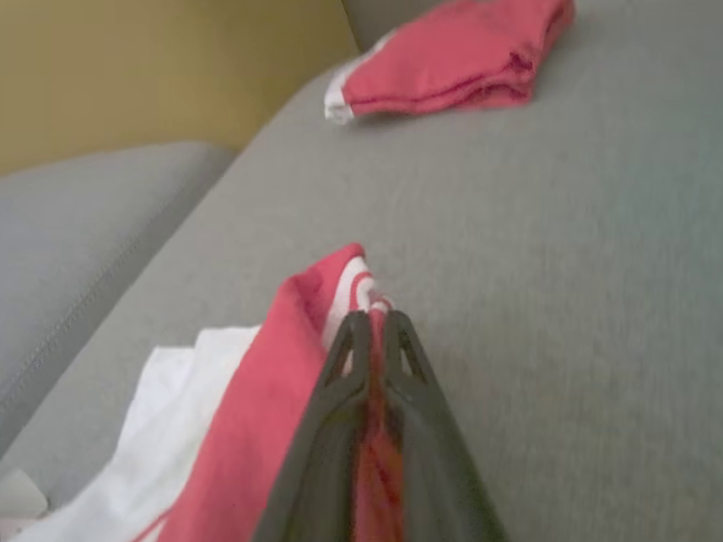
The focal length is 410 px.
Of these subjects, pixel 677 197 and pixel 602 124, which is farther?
pixel 602 124

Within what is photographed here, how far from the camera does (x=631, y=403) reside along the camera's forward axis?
132 mm

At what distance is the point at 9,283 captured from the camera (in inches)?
17.07

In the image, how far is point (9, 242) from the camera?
0.504 metres

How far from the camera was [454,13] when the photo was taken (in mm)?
315

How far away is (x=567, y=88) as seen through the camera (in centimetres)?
26.8

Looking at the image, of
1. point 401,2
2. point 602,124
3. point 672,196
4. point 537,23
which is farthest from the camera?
point 401,2

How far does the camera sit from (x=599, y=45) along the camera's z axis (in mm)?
295

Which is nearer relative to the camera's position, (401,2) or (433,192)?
(433,192)

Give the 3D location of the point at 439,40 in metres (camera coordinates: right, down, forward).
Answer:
(0.056, -0.164, 0.296)

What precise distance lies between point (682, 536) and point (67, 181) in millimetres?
744

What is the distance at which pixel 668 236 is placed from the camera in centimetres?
17.1

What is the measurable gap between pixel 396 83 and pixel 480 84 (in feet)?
0.195

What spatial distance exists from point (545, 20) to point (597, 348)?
9.55 inches

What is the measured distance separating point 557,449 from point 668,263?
9.3 cm

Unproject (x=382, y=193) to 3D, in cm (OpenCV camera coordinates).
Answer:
(1.3, -4.7, 25.3)

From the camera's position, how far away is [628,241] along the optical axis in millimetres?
175

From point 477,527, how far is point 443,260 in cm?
15.3

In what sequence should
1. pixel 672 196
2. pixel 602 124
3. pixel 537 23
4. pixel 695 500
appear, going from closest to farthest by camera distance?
pixel 695 500 → pixel 672 196 → pixel 602 124 → pixel 537 23

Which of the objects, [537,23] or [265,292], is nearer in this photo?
[265,292]

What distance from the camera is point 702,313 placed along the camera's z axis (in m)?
0.145

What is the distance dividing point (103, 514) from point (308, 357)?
0.115 meters

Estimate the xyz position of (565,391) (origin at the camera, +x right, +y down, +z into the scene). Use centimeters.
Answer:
(7.2, 4.2, 14.0)
